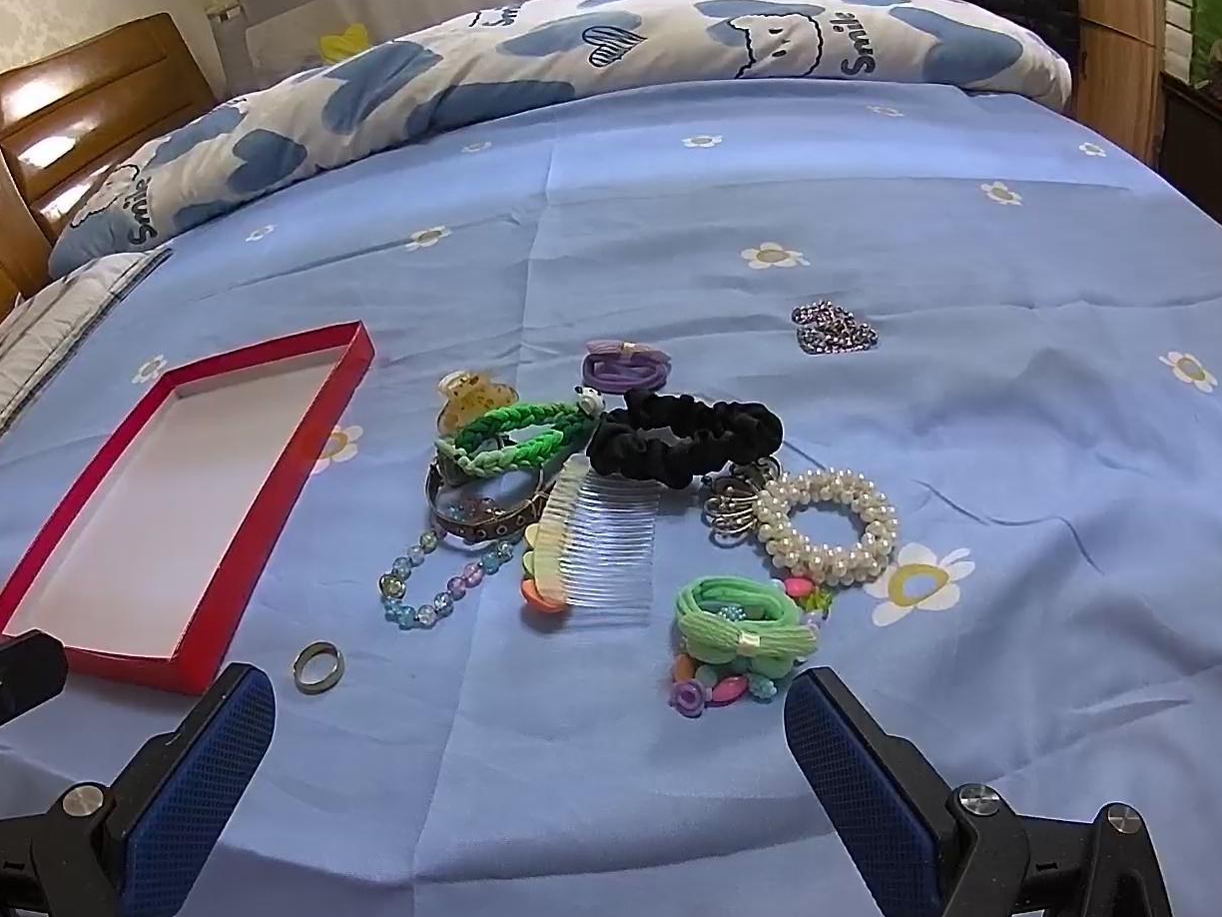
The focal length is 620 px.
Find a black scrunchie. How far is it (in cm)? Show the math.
Position in the image: (720, 435)
Edges: (595, 430), (772, 452)
Apparent size = √((772 − 595)² + (452 − 430)²) = 178 px
Physical size ≈ 8.2 cm
Distance from the camera = focal length × physical size ÷ apparent size = 620 × 8.2 ÷ 178 = 28.6 cm
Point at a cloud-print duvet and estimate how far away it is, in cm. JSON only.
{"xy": [503, 61], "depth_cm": 78.5}
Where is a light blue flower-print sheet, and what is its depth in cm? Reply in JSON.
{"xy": [487, 877], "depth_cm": 16.7}
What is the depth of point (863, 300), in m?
0.35
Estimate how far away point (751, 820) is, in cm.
16.0
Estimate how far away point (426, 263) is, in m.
0.52
